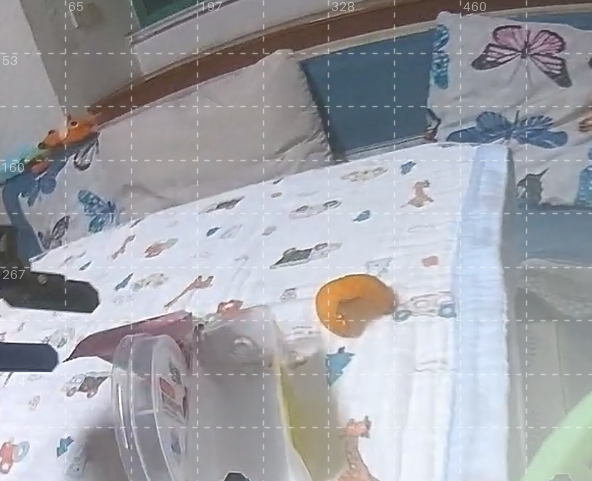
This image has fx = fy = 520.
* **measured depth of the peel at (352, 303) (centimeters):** 31.8
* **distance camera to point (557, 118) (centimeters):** 98.4
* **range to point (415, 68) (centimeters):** 119.0
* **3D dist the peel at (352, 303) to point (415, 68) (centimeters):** 101.3
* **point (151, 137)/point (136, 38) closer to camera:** point (151, 137)
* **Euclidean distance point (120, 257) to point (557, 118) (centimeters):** 88.4
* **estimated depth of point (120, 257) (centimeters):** 60.7
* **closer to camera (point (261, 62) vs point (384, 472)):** point (384, 472)
